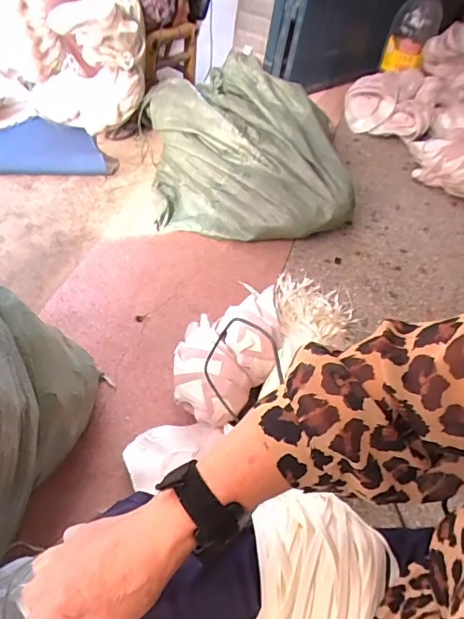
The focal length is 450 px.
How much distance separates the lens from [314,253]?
1325mm

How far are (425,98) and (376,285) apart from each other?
1192 mm

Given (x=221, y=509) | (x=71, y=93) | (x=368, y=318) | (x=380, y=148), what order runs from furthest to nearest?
(x=380, y=148), (x=71, y=93), (x=368, y=318), (x=221, y=509)

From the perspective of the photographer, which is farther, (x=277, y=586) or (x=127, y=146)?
(x=127, y=146)

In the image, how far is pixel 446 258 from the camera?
1.47 meters

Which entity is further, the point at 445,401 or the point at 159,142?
the point at 159,142

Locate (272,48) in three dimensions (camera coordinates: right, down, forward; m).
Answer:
(0.159, -1.029, 1.765)

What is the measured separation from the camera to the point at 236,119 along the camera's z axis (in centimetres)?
137.3

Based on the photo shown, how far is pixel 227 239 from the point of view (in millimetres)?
1303

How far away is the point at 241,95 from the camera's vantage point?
1414 mm

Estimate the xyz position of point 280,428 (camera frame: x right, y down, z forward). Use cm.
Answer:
(3.2, 7.8, 29.3)

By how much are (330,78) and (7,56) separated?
1.46 m

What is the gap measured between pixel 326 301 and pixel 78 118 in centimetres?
102.4

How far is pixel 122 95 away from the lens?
4.667 ft

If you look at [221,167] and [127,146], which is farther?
[127,146]

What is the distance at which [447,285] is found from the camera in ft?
4.36

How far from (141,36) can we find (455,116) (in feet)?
4.56

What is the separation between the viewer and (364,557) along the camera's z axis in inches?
14.49

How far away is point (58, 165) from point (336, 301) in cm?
103.8

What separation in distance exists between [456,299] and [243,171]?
71.4 cm

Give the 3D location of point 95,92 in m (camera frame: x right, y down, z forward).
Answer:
(-0.438, -0.698, 1.437)

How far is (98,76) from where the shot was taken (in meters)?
1.42

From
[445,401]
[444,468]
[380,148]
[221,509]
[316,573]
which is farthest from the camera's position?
[380,148]
